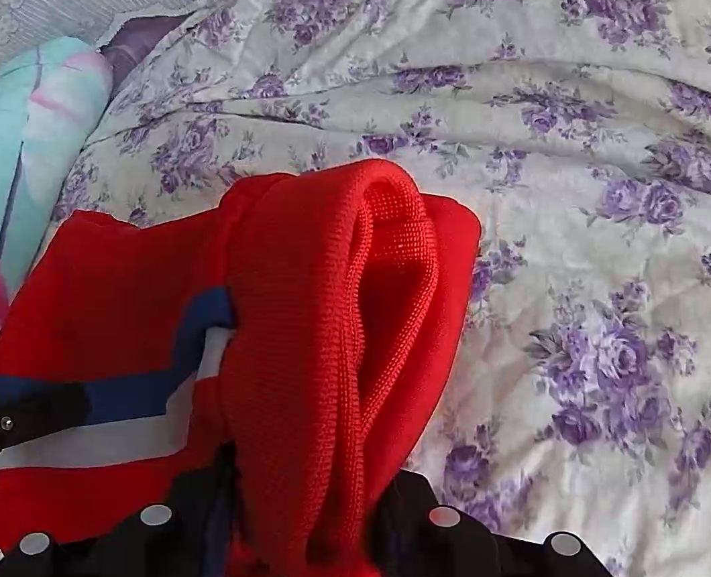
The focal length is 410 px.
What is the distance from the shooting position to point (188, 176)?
25.2 cm

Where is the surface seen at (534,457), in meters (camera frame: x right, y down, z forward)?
(0.069, 0.060, 0.135)

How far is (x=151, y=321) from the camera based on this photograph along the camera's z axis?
0.132 metres

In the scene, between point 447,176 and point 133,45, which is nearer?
point 447,176

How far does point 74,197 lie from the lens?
31.0 cm

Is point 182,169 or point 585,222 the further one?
point 182,169

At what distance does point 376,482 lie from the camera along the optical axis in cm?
8.4

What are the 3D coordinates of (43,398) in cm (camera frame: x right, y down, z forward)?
(-11.5, 3.8, 11.7)

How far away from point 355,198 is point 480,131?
0.126m

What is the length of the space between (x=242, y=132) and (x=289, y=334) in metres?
0.194

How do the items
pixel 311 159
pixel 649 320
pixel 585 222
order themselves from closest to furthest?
pixel 649 320 < pixel 585 222 < pixel 311 159

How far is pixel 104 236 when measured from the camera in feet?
0.528

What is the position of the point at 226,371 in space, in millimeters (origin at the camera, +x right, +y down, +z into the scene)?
(-30, 19, 90)

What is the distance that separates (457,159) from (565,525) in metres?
0.157

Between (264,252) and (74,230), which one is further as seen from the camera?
(74,230)

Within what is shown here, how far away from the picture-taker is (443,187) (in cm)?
18.4

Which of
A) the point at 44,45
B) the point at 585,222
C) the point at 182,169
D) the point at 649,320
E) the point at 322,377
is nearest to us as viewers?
the point at 322,377

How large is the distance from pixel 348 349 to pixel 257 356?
2.1 centimetres

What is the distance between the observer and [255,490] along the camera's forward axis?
0.081 meters

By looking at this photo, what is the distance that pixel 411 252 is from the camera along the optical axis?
0.091 m

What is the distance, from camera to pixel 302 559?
0.243 ft

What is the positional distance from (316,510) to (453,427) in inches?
3.50

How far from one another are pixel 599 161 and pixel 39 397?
0.254 m
